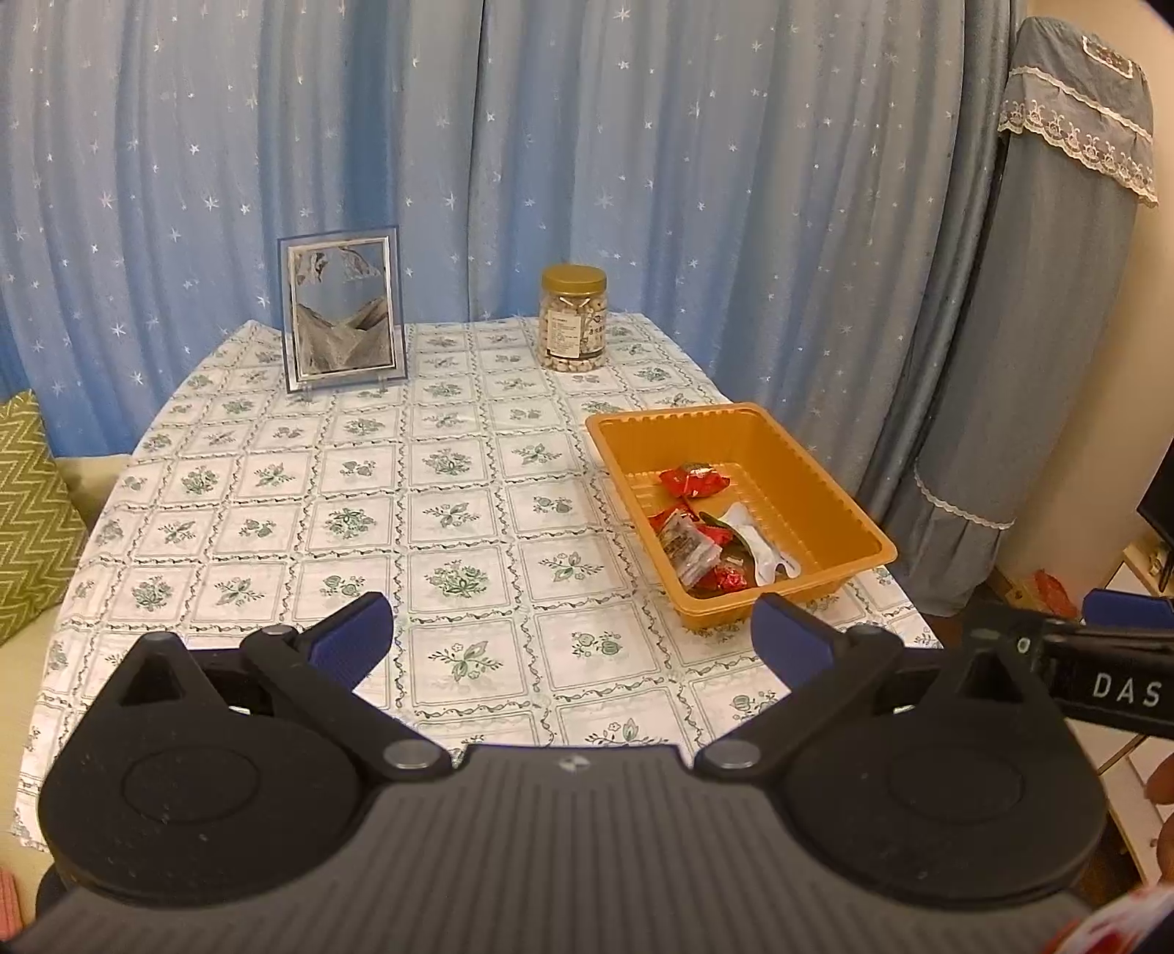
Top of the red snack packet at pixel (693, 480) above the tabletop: 33 millimeters
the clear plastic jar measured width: 95 millimeters
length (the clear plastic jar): 156 millimeters
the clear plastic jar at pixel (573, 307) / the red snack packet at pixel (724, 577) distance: 455 millimeters
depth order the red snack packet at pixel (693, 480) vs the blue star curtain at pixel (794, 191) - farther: The blue star curtain
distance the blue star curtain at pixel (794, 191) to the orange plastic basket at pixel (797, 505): 743 millimeters
